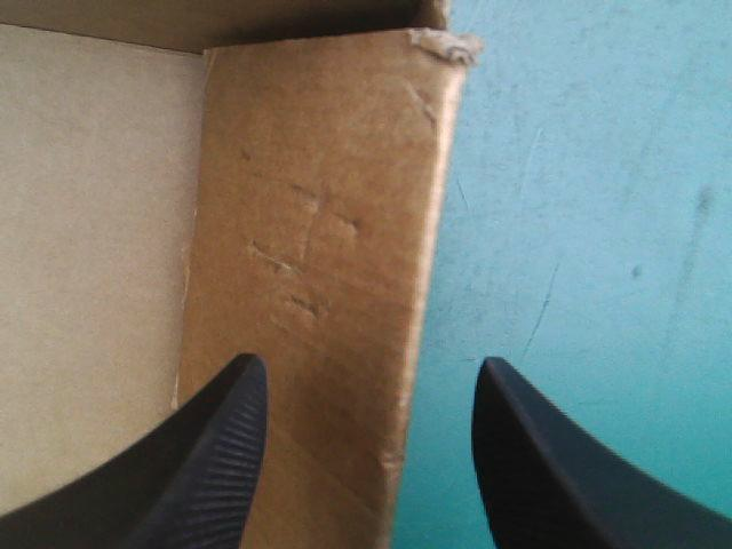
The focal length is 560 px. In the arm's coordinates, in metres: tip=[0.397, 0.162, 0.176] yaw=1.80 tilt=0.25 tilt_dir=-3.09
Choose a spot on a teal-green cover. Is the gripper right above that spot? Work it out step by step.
Teal-green cover: at (572, 229)
Spot straight below the gripper: (371, 396)
Gap right in the image: about 0.081 m
Gap up in the image: about 0.030 m
Image right, in the arm's axes = (cos(yaw), sin(yaw)) = (cos(1.80), sin(1.80)) = (-0.227, 0.974)
Image up, in the arm's axes = (-sin(yaw), cos(yaw)) = (-0.974, -0.227)
Move = gap right * image right + gap up * image up = 0.081 * (-0.227, 0.974) + 0.030 * (-0.974, -0.227) = (-0.048, 0.072) m
Goal = tip + move = (0.397, 0.162) + (-0.048, 0.072) = (0.349, 0.234) m
Distance to move = sqrt((-0.048)^2 + 0.072^2) = 0.087 m
Lined up (within 0.02 m)? 0.087 >= 0.02, so no
